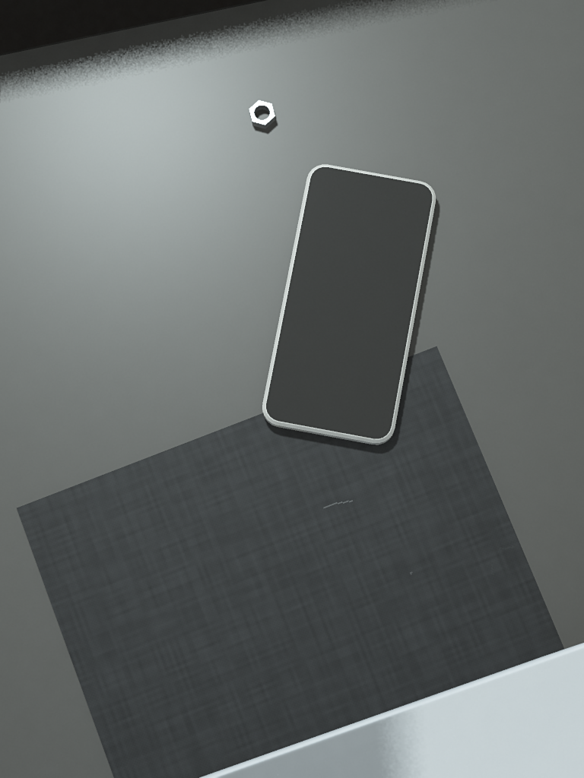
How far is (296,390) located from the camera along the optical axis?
0.893 m

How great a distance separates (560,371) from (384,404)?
97mm

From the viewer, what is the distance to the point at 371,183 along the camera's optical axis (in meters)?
0.916

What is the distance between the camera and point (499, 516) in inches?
34.91

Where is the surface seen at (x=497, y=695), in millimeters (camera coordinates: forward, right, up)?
(386, 47, -70)

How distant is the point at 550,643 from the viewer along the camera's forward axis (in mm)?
873

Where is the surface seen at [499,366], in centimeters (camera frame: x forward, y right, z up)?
(90.4, 11.1, 1.2)

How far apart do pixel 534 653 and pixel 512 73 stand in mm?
321

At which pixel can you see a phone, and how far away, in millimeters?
[349, 305], 902 millimeters

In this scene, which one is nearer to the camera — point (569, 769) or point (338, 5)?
point (569, 769)

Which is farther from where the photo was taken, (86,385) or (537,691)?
(86,385)

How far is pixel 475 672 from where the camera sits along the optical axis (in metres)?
0.870

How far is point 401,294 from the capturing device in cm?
90.3

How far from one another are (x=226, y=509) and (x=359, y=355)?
108mm

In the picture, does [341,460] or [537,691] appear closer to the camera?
[537,691]

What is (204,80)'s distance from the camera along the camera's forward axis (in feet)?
3.078

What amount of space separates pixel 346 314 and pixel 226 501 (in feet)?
0.390

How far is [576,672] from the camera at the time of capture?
0.387 m
